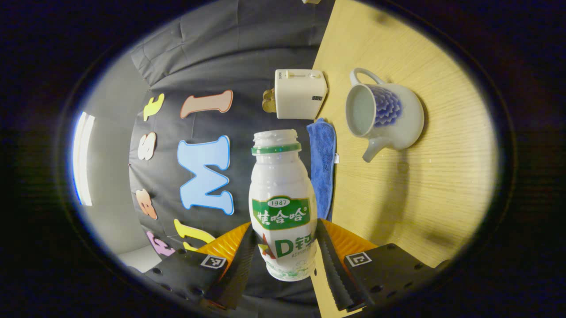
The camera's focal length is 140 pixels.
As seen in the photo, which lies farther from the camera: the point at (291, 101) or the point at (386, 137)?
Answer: the point at (291, 101)
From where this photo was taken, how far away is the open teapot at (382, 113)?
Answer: ~3.6 inches
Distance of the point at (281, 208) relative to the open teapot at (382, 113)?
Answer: ~4.8 inches
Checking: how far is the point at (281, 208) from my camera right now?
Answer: ~3.9 inches
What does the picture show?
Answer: A gripper is at a small labelled bottle, with a teapot, a cloth and a small box-like object near a wooden surface, and colourful letters on dark fabric.
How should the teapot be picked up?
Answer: Gently, by its handle, keeping it level.
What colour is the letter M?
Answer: The letter M is light blue.
